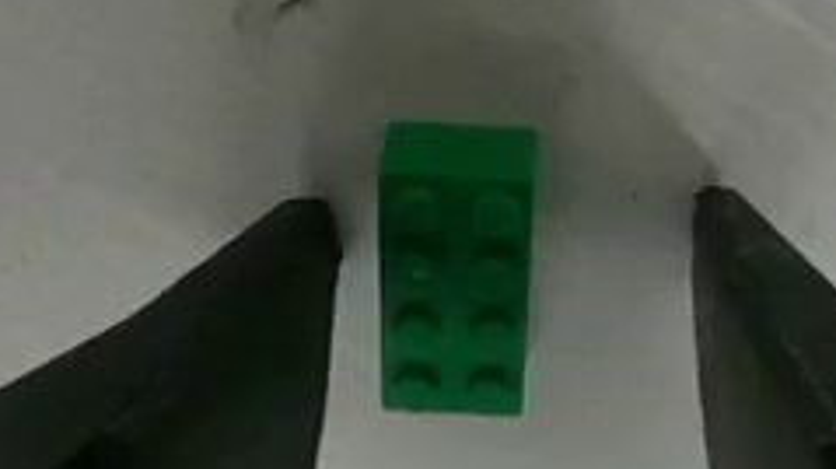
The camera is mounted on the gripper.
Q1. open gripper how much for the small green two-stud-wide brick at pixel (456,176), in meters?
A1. 0.015 meters

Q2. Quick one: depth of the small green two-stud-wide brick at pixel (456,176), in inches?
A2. 5.5 inches

